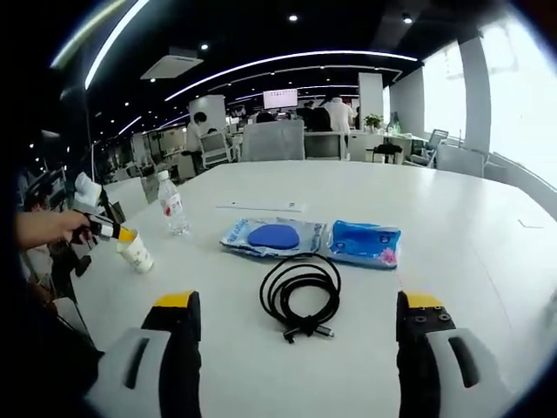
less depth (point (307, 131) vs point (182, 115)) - point (307, 131)
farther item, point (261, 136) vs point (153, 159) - point (153, 159)
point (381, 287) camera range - 0.27 m
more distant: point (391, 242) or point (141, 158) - point (141, 158)
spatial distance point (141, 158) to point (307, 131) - 5.17 m
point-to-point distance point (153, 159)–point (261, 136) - 4.95 m
